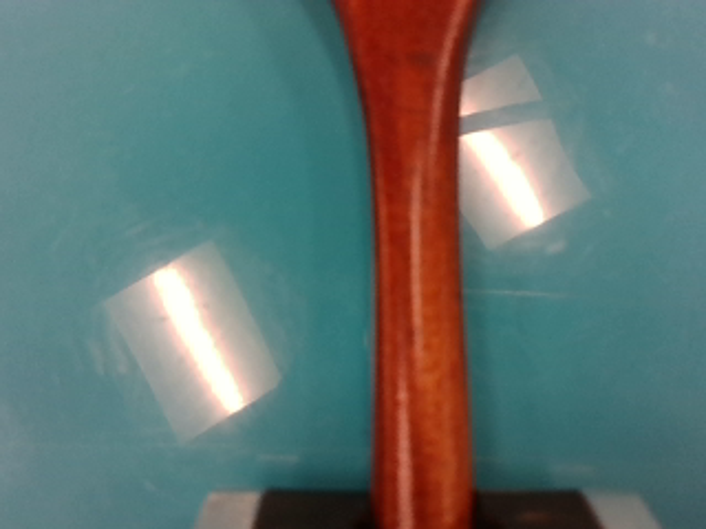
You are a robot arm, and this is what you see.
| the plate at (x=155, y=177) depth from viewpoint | 3in |
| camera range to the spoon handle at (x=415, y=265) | 3in |
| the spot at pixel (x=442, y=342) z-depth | 3in |
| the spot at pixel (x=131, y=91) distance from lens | 3in |
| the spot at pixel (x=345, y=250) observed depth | 3in |
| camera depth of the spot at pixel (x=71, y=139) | 3in |
